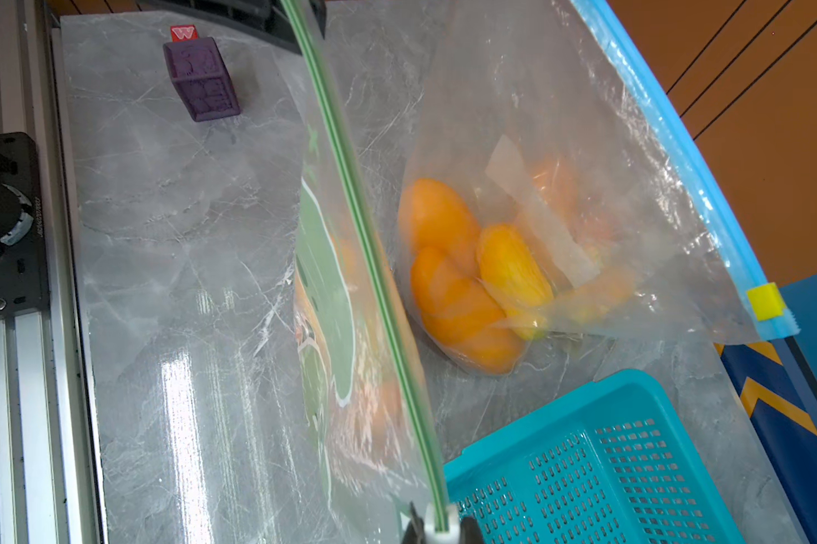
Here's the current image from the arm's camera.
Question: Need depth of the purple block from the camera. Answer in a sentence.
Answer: I'd estimate 41.8 cm.

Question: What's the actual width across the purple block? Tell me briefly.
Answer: Maybe 6.0 cm.

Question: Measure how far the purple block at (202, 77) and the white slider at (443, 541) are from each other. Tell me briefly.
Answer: Somewhere around 52.7 cm.

